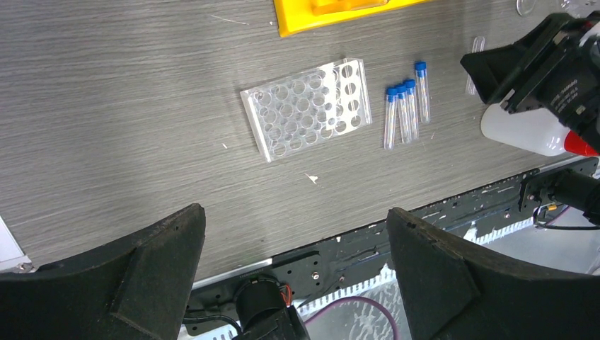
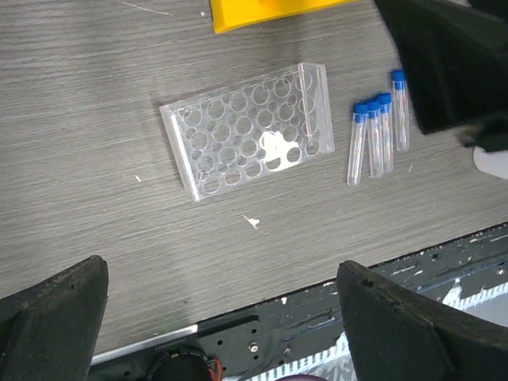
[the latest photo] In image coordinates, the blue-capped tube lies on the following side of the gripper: right.
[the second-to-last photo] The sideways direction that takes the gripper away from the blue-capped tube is left.
